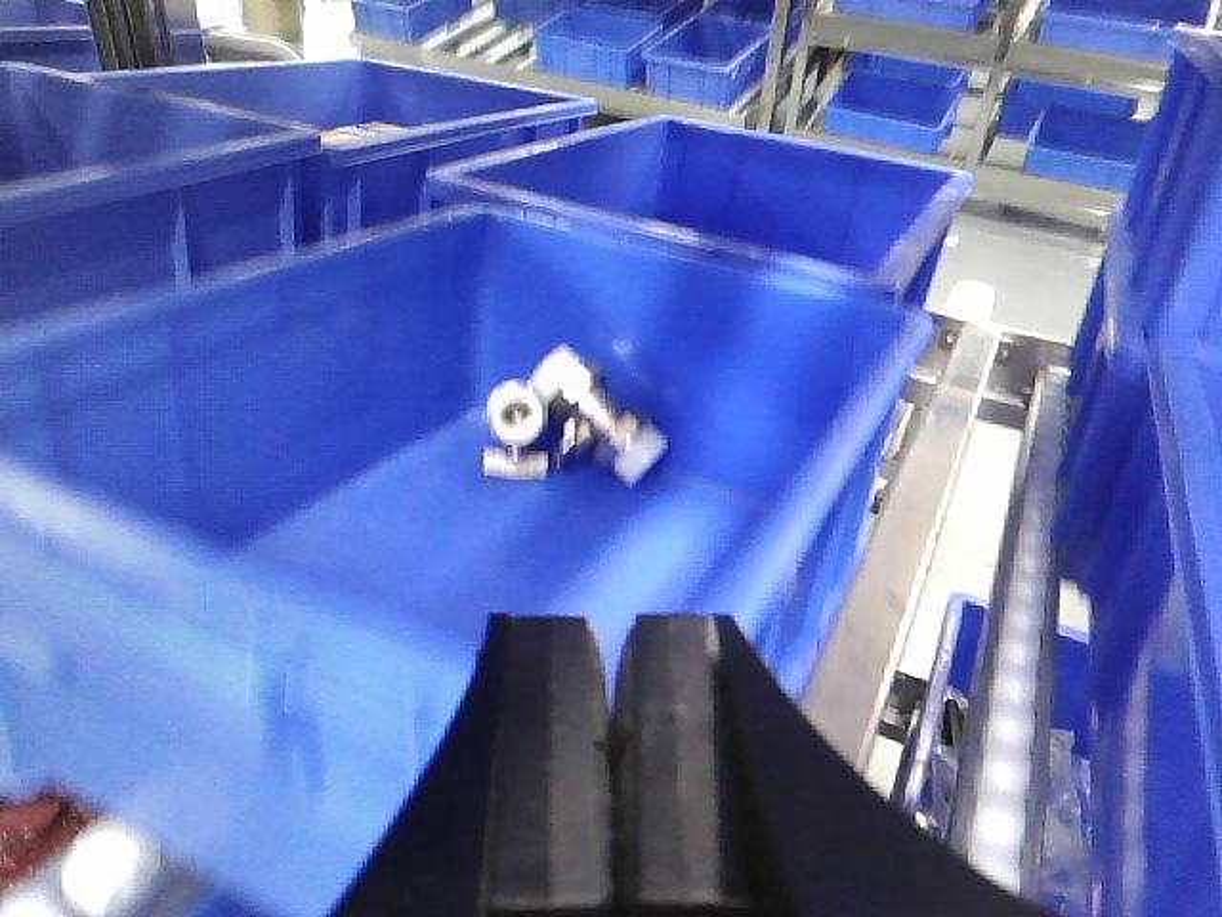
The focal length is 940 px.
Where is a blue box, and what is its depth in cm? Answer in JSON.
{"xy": [728, 190], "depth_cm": 106.1}
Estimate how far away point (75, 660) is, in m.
0.307
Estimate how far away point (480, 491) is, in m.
0.597
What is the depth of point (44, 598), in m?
0.296
